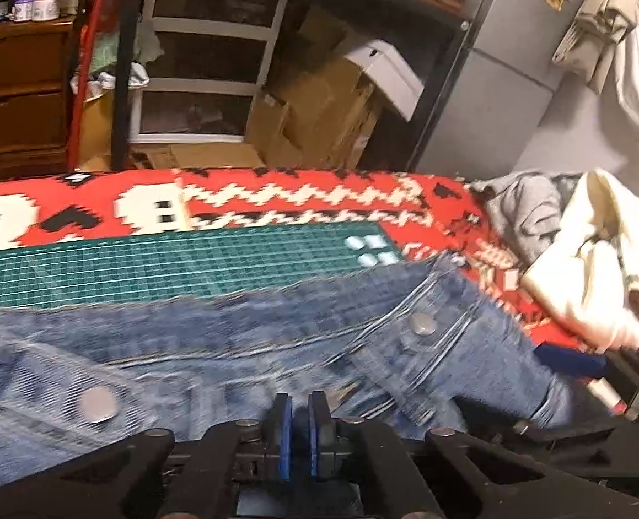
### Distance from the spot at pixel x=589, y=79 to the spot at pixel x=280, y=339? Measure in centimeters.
~151.1 cm

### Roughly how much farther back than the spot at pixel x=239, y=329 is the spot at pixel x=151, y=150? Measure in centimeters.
The spot at pixel x=151, y=150 is 102.6 cm farther back.

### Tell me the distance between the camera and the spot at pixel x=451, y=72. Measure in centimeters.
It's 117.0 cm away.

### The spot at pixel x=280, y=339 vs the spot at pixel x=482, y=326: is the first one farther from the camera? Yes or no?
No.

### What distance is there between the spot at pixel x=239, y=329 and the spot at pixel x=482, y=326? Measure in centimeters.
16.1 cm

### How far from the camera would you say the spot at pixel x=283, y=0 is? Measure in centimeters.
Looks like 116.9 cm.

